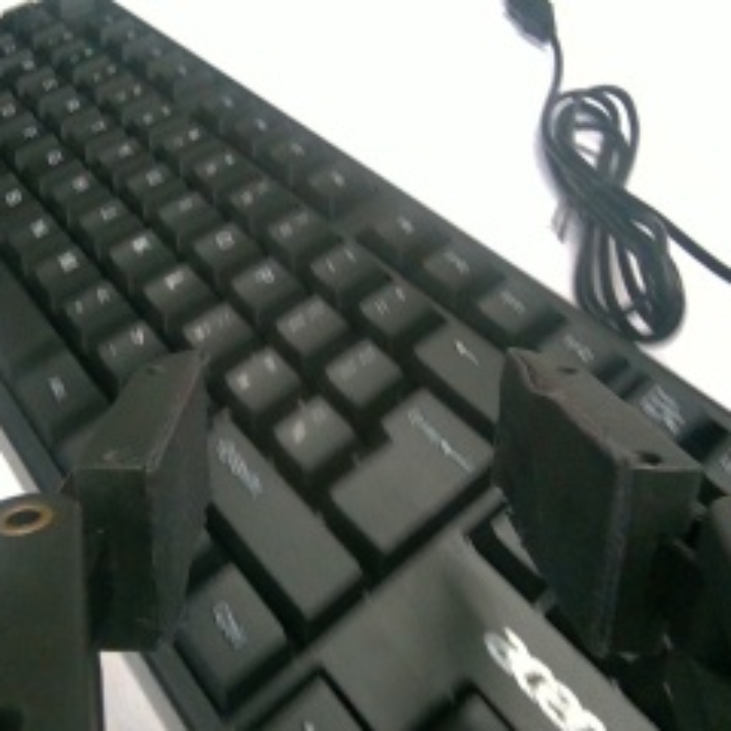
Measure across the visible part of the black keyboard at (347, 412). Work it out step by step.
Physical size: about 12.8 cm
Edge pixels: (164, 687), (464, 239)
Apparent size = sqrt((464 - 164)^2 + (687 - 239)^2) = 539 px
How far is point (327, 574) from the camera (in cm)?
12.6
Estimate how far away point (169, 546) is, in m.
0.078
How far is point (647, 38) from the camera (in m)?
0.277
